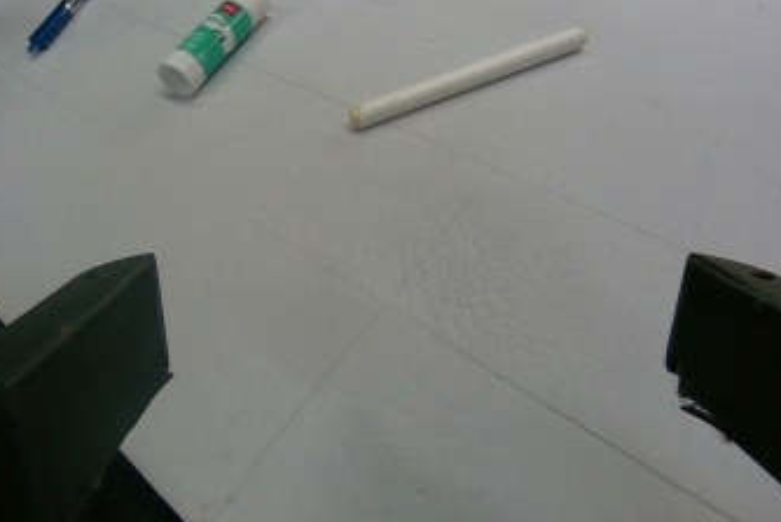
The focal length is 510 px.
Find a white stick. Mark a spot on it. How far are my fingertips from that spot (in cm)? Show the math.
Where the fingertips would meet: pixel (408, 269), depth ≈ 11.2 cm
White stick: pixel (471, 80), depth ≈ 28.6 cm
Ahead = object depth − fingertip depth = 28.6 − 11.2 = 17.4 cm
Right of the fingertips ≈ 4.9 cm
Down from the fingertips ≈ -9.6 cm
Straight-line distance = √(ahead² + right² + down²) = √(17.4² + 4.9² + (-9.6)²) = 20.5 cm
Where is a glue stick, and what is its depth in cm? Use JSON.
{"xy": [213, 38], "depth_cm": 32.1}
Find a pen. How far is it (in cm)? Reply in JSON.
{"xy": [73, 3], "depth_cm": 40.1}
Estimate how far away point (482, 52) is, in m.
0.311
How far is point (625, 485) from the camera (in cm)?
16.7
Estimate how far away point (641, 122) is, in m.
0.262
